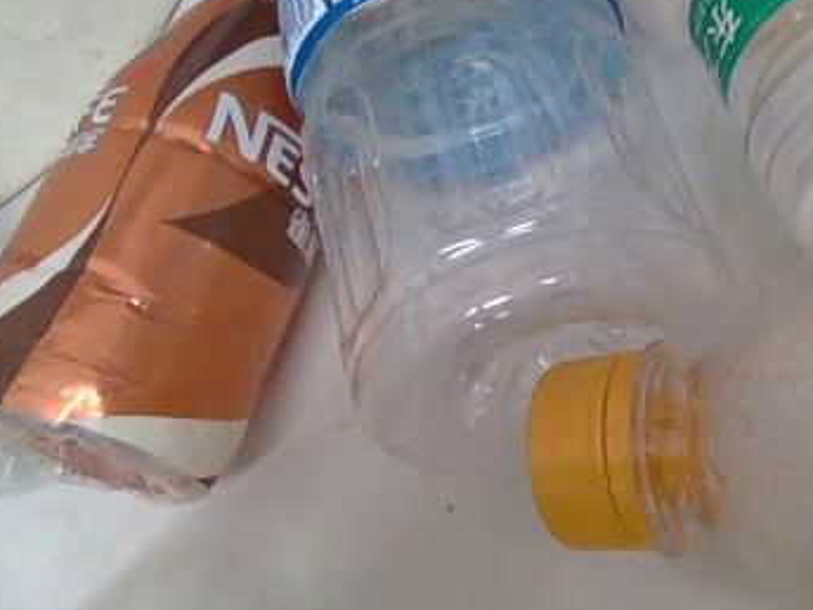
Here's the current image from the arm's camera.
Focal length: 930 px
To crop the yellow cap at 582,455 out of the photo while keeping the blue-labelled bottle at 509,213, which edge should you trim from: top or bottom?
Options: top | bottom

bottom

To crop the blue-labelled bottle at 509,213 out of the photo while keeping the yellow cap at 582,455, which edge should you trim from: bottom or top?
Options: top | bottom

top

